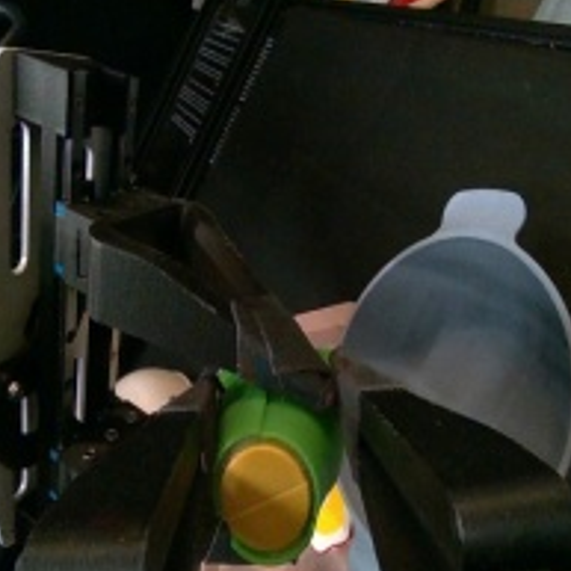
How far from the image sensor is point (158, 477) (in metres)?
0.08

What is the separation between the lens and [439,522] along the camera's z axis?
0.262 feet

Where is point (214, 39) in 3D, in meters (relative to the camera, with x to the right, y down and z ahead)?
(-0.098, -0.250, 0.632)

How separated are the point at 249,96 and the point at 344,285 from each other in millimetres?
259

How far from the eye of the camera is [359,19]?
433 mm

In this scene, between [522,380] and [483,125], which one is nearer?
[522,380]

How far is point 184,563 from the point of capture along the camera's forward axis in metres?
0.11

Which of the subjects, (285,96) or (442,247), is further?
(285,96)

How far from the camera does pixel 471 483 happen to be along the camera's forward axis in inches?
3.05

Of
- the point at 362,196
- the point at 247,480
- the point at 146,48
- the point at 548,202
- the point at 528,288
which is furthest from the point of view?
the point at 146,48

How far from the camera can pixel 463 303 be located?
25.3 centimetres

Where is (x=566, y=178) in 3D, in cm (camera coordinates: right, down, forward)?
(15.2, -4.3, 26.0)

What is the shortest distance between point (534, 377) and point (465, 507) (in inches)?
7.22

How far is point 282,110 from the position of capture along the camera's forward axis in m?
0.47

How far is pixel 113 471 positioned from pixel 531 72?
12.07 inches

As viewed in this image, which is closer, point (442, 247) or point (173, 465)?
point (173, 465)

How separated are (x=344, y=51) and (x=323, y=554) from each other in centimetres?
32.6

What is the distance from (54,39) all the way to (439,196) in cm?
52.1

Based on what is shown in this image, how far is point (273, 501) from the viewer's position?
0.357ft

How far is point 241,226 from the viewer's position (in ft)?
1.50

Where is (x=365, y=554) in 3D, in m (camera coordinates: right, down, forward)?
(0.036, 0.092, 0.208)

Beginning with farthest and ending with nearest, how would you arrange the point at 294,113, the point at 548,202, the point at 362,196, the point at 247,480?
the point at 294,113
the point at 362,196
the point at 548,202
the point at 247,480

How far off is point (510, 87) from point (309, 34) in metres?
0.24
